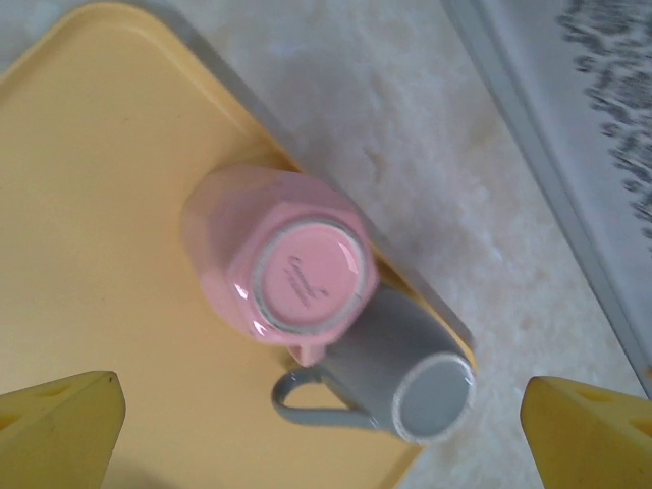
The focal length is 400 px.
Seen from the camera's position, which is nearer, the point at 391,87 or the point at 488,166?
the point at 391,87

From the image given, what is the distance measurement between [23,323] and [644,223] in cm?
47.9

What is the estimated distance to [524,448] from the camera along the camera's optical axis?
1.370 ft

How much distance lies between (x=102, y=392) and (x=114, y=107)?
17.8 cm

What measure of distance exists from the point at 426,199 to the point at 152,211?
0.195 m

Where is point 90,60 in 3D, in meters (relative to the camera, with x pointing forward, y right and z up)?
(0.206, -0.119, 0.097)

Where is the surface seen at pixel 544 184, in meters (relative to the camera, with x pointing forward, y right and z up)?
(0.357, 0.202, 0.057)

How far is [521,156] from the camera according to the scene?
1.106 feet

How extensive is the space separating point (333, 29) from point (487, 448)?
39.9 centimetres

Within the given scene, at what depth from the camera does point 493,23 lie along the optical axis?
0.304 metres

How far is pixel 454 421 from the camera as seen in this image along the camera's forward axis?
216mm

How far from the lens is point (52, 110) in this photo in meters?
0.203

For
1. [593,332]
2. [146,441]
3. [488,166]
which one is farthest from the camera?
[593,332]

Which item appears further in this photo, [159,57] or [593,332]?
[593,332]

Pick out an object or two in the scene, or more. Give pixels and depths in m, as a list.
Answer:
- grey mug (413, 379): 0.198 m
- pink faceted mug (290, 255): 0.151 m
- yellow tray (92, 214): 0.220 m

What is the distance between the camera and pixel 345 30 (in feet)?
0.847

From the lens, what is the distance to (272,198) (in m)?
0.154

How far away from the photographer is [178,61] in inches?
8.68
